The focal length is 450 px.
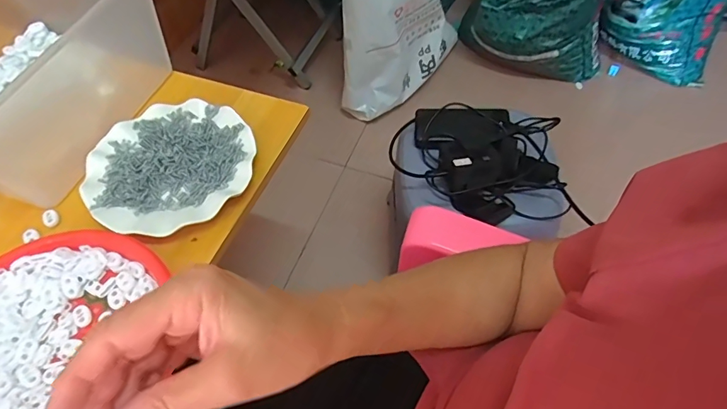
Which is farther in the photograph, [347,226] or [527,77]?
[527,77]

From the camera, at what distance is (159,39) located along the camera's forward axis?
21.91 inches

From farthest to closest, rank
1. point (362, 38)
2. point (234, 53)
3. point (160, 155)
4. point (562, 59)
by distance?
1. point (234, 53)
2. point (562, 59)
3. point (362, 38)
4. point (160, 155)

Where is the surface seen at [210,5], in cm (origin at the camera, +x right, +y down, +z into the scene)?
(-36.7, -47.9, 108.9)

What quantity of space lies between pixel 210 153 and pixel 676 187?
433 millimetres

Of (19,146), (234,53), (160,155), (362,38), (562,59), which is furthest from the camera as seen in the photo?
(234,53)

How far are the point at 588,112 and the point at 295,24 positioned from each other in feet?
2.627

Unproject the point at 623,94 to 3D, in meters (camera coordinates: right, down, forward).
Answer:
(0.647, -0.275, 1.128)

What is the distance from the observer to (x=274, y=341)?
0.746 ft

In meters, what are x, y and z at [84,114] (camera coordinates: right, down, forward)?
(-0.301, -0.097, 0.488)

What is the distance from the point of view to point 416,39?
3.516ft

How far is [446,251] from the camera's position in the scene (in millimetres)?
446

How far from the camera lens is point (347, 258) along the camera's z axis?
0.976 m

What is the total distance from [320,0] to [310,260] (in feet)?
2.387

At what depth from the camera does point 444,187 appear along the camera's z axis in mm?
686

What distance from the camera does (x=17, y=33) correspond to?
622 mm

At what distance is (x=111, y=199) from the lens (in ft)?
1.567

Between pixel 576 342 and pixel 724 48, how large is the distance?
1.140 meters

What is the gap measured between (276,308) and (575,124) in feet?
3.869

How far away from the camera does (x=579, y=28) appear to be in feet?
3.376

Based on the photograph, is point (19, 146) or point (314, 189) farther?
point (314, 189)

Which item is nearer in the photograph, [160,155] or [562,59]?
[160,155]

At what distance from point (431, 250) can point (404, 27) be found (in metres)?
0.709
